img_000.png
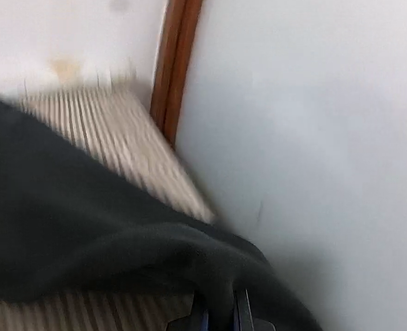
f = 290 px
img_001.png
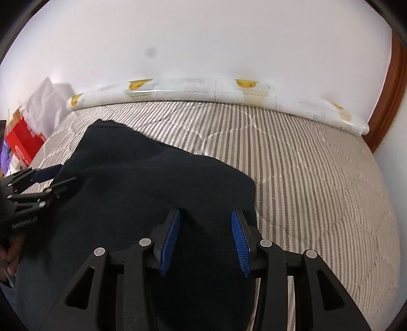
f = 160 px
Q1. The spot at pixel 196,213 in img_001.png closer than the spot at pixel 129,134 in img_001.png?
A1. Yes.

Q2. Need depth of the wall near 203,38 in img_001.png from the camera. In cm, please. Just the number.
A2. 23.5

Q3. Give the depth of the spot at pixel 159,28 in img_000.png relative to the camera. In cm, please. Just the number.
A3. 50.4

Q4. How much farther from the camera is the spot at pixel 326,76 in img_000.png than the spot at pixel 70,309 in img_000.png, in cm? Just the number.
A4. 10.9

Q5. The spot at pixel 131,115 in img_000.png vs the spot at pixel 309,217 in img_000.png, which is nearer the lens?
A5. spot at pixel 309,217 in img_000.png

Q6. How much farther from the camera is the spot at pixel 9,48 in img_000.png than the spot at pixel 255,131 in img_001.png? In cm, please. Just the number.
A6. 13.5

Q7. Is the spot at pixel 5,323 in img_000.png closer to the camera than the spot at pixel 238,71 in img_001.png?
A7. Yes.

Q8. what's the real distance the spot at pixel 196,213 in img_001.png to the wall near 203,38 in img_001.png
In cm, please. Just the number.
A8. 32.8

